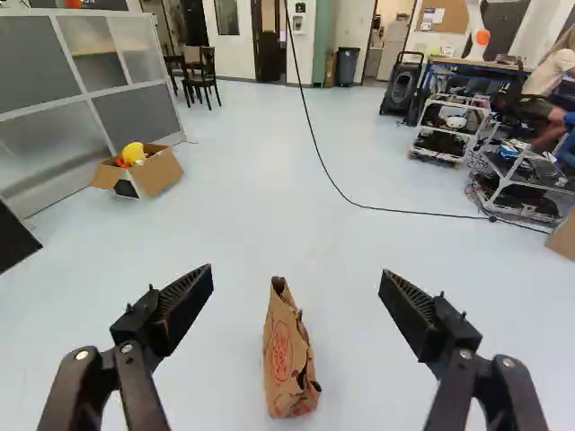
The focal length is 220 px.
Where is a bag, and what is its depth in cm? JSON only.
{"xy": [292, 388], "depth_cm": 61.0}
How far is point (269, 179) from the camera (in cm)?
209.9
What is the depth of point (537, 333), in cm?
98.0
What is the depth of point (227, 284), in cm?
119.3
